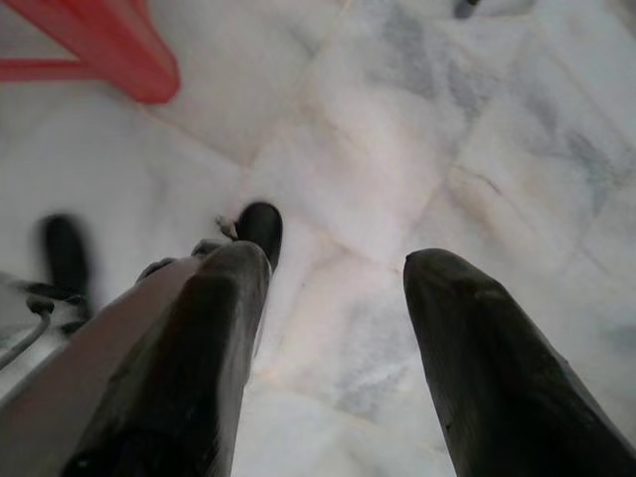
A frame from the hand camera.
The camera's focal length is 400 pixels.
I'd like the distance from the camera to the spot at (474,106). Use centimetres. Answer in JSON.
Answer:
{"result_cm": 64.6}
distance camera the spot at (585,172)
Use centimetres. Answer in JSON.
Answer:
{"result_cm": 68.1}
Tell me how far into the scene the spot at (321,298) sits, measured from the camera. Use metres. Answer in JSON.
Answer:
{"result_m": 0.650}
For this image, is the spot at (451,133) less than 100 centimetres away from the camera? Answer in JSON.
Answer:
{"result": true}
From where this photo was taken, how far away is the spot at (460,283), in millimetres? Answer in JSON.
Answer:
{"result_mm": 75}
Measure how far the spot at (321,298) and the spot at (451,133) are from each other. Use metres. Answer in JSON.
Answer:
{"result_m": 0.341}
